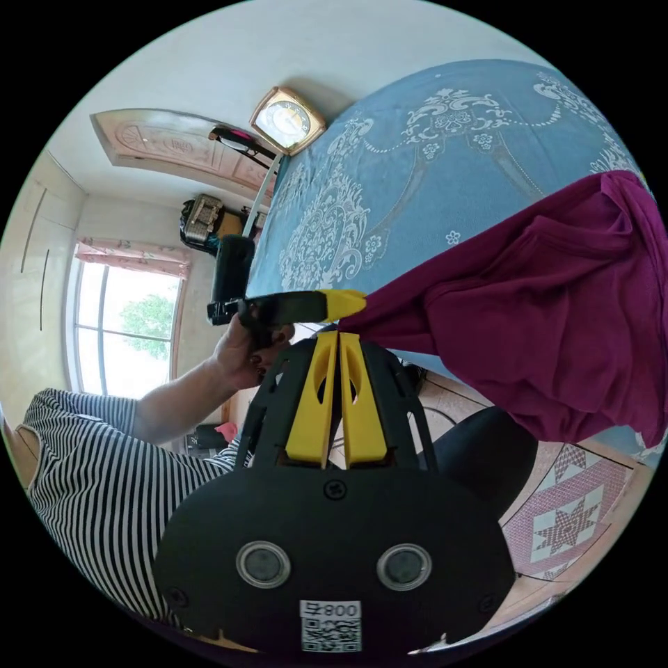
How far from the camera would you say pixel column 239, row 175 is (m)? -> 1.86 m
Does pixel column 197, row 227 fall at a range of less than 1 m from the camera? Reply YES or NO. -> NO
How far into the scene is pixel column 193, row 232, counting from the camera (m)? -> 2.32 m
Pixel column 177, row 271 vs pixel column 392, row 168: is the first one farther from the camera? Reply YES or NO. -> YES
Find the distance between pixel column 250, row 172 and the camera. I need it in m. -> 1.80 m
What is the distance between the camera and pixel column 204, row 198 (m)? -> 2.15 m
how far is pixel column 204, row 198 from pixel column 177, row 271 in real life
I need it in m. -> 1.63 m
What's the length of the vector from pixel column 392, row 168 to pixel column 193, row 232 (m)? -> 3.28 m
